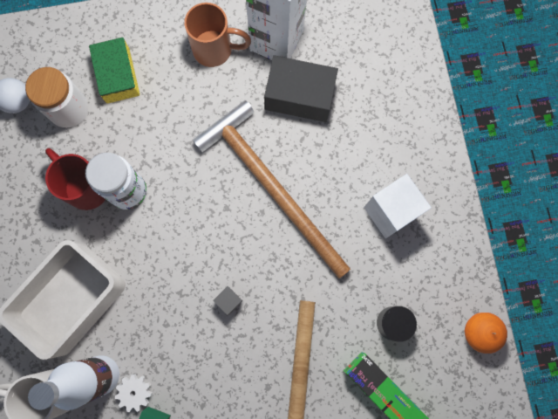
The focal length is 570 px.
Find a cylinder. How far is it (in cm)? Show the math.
Pixel: (397, 323)
Opposite edges: (377, 324), (416, 324)
Span in the image = 416 - 377 = 39 px
True span ≈ 5.8 cm
Depth = focal length · true span / span in the image = 570 · 5.8 / 39 = 84.8 cm
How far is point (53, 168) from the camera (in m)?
0.88
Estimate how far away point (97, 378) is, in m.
0.79
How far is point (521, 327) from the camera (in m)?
1.56
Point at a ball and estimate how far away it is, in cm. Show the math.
Pixel: (12, 95)
Opposite edges: (14, 78), (14, 113)
Span in the image = 113 - 78 = 35 px
True span ≈ 5.4 cm
Depth = focal length · true span / span in the image = 570 · 5.4 / 35 = 87.9 cm
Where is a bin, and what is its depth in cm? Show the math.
Pixel: (61, 300)
Opposite edges: (32, 273), (90, 327)
Span in the image = √((90 - 32)² + (327 - 273)²) = 79 px
True span ≈ 11.7 cm
Depth = focal length · true span / span in the image = 570 · 11.7 / 79 = 84.4 cm
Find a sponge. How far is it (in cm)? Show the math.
Pixel: (114, 70)
Opposite edges: (107, 41), (121, 100)
Span in the image = √((121 - 107)² + (100 - 41)²) = 61 px
True span ≈ 9.8 cm
Depth = focal length · true span / span in the image = 570 · 9.8 / 61 = 91.6 cm
